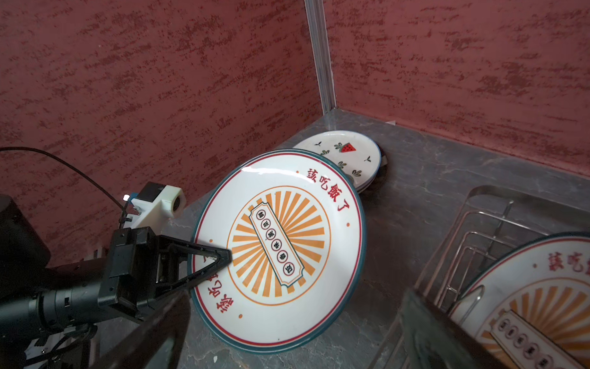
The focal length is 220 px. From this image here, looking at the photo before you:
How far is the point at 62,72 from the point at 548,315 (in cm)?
66.6

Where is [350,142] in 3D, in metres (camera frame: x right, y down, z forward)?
(0.126, -0.089, 0.488)

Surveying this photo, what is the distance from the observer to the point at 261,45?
21.31 inches

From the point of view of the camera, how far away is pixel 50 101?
36.9cm

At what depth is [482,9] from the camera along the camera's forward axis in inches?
13.22

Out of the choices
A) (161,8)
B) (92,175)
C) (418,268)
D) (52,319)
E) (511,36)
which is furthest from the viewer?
(92,175)

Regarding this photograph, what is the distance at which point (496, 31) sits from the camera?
33.8 centimetres

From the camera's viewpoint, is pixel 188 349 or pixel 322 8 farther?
pixel 322 8

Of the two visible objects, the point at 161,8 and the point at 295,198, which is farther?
the point at 161,8

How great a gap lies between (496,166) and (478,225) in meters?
0.137

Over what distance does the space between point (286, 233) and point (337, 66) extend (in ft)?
1.841

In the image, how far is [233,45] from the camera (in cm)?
50.4

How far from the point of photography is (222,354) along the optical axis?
29.0 cm

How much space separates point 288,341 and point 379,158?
1.072 ft

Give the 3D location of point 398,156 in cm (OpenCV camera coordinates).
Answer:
(22.2, -5.7, 46.7)

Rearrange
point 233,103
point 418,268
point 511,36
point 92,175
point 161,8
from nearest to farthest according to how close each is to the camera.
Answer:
1. point 418,268
2. point 511,36
3. point 161,8
4. point 92,175
5. point 233,103

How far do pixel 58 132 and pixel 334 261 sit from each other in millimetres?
529

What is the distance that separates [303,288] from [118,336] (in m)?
0.340

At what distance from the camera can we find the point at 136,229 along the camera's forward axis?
8.33 inches

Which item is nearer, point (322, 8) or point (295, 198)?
point (295, 198)

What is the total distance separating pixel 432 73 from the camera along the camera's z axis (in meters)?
0.443

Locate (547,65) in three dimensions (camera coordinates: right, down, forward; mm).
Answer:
(369, -163, 316)

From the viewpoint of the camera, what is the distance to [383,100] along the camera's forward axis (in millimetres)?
574
